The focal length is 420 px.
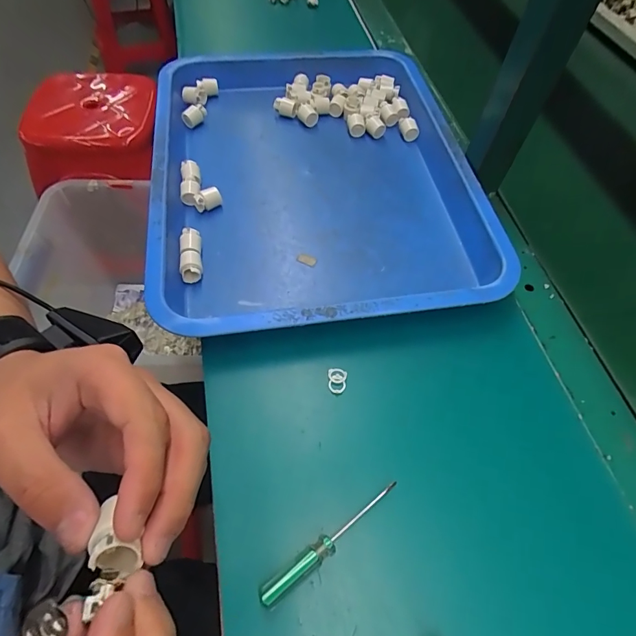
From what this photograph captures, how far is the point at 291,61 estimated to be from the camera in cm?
59.6

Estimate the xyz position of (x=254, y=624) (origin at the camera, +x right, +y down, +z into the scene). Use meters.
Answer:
(-0.041, 0.199, 0.274)

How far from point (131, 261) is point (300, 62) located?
62.5 cm

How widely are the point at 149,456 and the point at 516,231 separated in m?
0.444

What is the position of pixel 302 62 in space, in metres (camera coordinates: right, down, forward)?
(-0.021, -0.359, 0.593)

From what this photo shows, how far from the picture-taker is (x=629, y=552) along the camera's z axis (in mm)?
306

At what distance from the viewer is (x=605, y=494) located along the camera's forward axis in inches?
12.89

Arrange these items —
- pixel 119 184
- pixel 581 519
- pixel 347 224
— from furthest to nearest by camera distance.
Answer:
pixel 119 184
pixel 347 224
pixel 581 519

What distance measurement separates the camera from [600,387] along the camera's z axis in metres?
0.375

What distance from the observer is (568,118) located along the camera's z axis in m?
0.711

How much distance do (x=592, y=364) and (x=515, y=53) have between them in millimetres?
307

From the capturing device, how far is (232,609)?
27.9 centimetres

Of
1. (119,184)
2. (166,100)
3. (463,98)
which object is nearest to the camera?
(166,100)

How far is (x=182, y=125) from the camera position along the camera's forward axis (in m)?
0.538

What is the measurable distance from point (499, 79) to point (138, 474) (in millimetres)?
524

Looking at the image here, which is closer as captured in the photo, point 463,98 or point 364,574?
point 364,574

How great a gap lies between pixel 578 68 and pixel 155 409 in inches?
40.66

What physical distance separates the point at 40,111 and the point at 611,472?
1462 millimetres

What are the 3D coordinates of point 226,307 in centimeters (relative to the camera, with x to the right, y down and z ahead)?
(-8.7, -1.0, 40.0)

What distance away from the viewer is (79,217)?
99.7cm

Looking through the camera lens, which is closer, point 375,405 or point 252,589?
point 252,589

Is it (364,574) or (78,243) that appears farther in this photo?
(78,243)

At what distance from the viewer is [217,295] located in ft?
1.346
